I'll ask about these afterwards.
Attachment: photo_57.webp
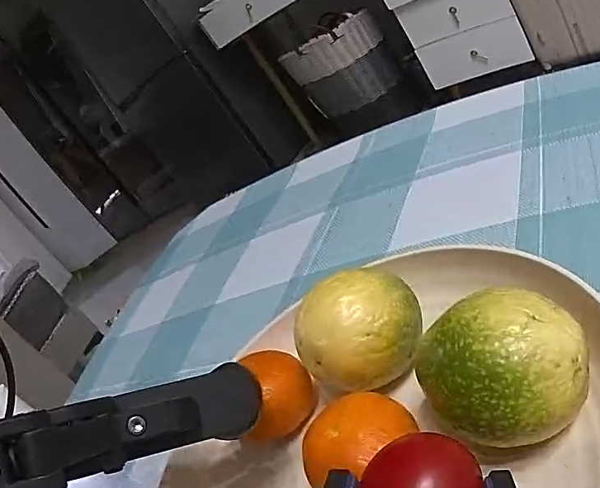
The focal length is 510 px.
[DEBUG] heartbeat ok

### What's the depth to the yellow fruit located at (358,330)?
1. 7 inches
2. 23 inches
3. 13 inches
1

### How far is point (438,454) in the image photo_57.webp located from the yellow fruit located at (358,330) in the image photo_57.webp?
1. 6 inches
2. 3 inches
2

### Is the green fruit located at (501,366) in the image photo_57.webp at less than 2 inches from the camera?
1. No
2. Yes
1

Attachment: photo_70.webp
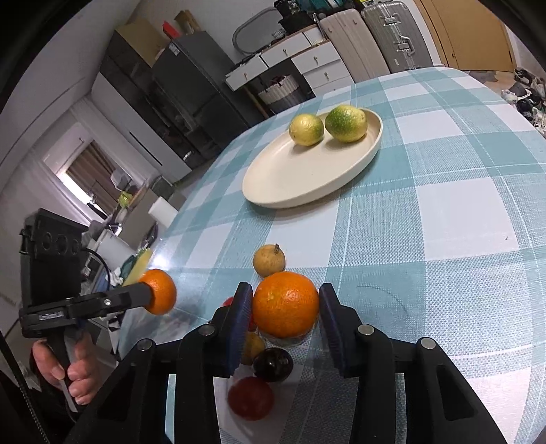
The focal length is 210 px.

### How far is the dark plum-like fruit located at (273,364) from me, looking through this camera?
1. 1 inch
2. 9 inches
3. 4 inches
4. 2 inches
3

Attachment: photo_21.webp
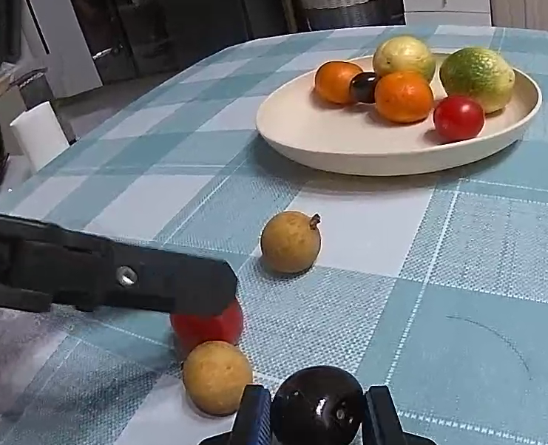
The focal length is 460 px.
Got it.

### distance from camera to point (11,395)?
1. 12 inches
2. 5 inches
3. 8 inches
3

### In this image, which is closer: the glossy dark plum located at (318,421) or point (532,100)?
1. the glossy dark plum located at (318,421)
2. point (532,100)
1

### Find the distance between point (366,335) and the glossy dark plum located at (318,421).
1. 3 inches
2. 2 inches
1

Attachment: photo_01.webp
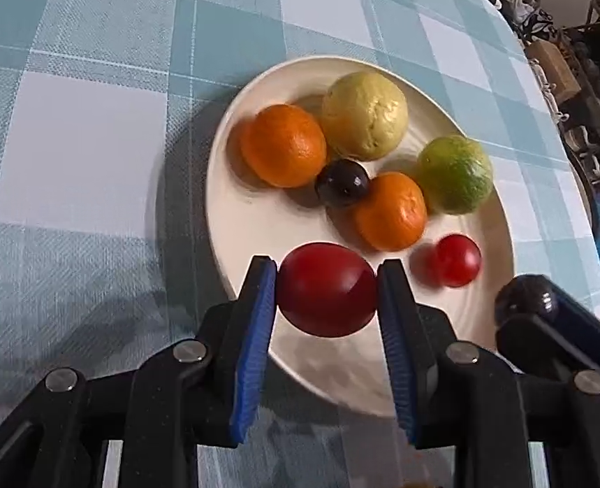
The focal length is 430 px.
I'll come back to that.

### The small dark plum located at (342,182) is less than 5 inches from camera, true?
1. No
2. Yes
1

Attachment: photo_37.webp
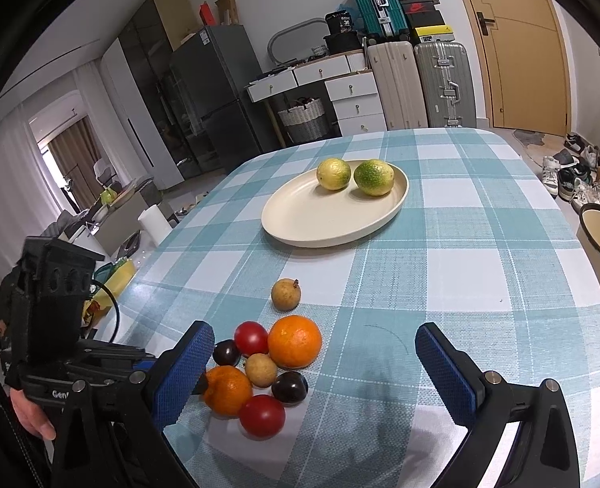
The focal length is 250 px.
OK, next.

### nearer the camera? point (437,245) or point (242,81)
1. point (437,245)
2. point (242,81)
1

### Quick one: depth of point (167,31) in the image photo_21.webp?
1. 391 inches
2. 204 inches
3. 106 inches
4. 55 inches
3

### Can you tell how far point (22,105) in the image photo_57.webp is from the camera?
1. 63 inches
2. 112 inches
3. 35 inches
2

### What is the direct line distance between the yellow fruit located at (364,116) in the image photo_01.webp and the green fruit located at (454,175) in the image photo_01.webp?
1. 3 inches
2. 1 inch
1

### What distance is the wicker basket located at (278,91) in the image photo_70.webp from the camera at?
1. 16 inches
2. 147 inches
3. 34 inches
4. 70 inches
4

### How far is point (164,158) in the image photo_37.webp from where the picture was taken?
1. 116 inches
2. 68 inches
1

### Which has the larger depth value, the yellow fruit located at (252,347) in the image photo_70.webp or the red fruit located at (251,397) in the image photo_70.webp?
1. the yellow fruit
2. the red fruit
1

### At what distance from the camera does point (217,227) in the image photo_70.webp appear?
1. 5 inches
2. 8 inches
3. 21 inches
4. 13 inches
4

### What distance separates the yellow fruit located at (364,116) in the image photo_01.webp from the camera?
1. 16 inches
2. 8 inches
2

